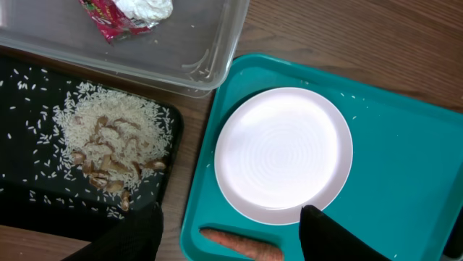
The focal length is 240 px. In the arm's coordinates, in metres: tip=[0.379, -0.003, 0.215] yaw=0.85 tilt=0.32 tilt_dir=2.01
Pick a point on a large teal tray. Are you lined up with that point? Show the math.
Large teal tray: at (396, 206)
Spot straight below the gripper: (210, 130)
Gap right in the image ≈ 0.290 m
Gap up in the image ≈ -0.124 m
Image right, in the arm's axes = (cos(yaw), sin(yaw)) = (cos(0.85), sin(0.85)) = (0.660, 0.751)
Image up, in the arm's axes = (-sin(yaw), cos(yaw)) = (-0.751, 0.660)
Move = gap right · image right + gap up · image up = 0.290 · (0.660, 0.751) + (-0.124) · (-0.751, 0.660) = (0.285, 0.136) m
Target = tip + move = (0.379, -0.003) + (0.285, 0.136) = (0.664, 0.133) m
Distance to move = √(0.285² + 0.136²) = 0.316 m
Lined up (within 0.02 m)? 0.316 ≥ 0.02, so no
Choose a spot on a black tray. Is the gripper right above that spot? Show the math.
Black tray: at (81, 223)
Spot straight below the gripper: (210, 130)
Gap right in the image ≈ -0.171 m
Gap up in the image ≈ -0.125 m
Image right, in the arm's axes = (cos(yaw), sin(yaw)) = (cos(0.85), sin(0.85)) = (0.660, 0.751)
Image up, in the arm's axes = (-sin(yaw), cos(yaw)) = (-0.751, 0.660)
Move = gap right · image right + gap up · image up = -0.171 · (0.660, 0.751) + (-0.125) · (-0.751, 0.660) = (-0.019, -0.211) m
Target = tip + move = (0.379, -0.003) + (-0.019, -0.211) = (0.360, -0.214) m
Distance to move = √((-0.019)² + (-0.211)²) = 0.212 m
Lined up (within 0.02 m)? 0.212 ≥ 0.02, so no
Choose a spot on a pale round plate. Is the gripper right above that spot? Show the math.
Pale round plate: at (283, 159)
Spot straight below the gripper: (210, 130)
Gap right in the image ≈ 0.100 m
Gap up in the image ≈ -0.041 m
Image right, in the arm's axes = (cos(yaw), sin(yaw)) = (cos(0.85), sin(0.85)) = (0.660, 0.751)
Image up, in the arm's axes = (-sin(yaw), cos(yaw)) = (-0.751, 0.660)
Move = gap right · image right + gap up · image up = 0.100 · (0.660, 0.751) + (-0.041) · (-0.751, 0.660) = (0.097, 0.048) m
Target = tip + move = (0.379, -0.003) + (0.097, 0.048) = (0.476, 0.045) m
Distance to move = √(0.097² + 0.048²) = 0.108 m
Lined up (within 0.02 m)? 0.108 ≥ 0.02, so no
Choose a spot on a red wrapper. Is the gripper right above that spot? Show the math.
Red wrapper: at (118, 26)
Spot straight below the gripper: (210, 130)
Gap right in the image ≈ -0.095 m
Gap up in the image ≈ 0.114 m
Image right, in the arm's axes = (cos(yaw), sin(yaw)) = (cos(0.85), sin(0.85)) = (0.660, 0.751)
Image up, in the arm's axes = (-sin(yaw), cos(yaw)) = (-0.751, 0.660)
Move = gap right · image right + gap up · image up = -0.095 · (0.660, 0.751) + 0.114 · (-0.751, 0.660) = (-0.148, 0.004) m
Target = tip + move = (0.379, -0.003) + (-0.148, 0.004) = (0.231, 0.001) m
Distance to move = √((-0.148)² + 0.004²) = 0.148 m
Lined up (within 0.02 m)? 0.148 ≥ 0.02, so no
